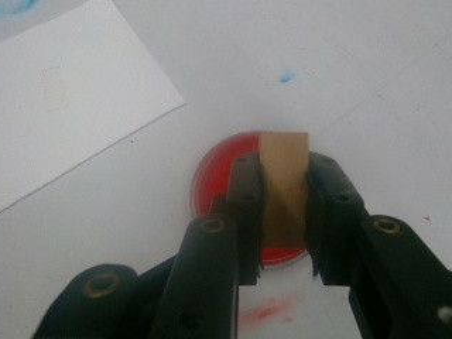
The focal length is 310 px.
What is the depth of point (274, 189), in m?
0.096
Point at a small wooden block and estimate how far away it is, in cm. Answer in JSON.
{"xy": [283, 146], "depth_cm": 9.5}
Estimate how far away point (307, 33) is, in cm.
22.7
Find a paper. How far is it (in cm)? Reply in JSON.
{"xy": [67, 86], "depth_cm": 19.6}
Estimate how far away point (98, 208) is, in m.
0.175
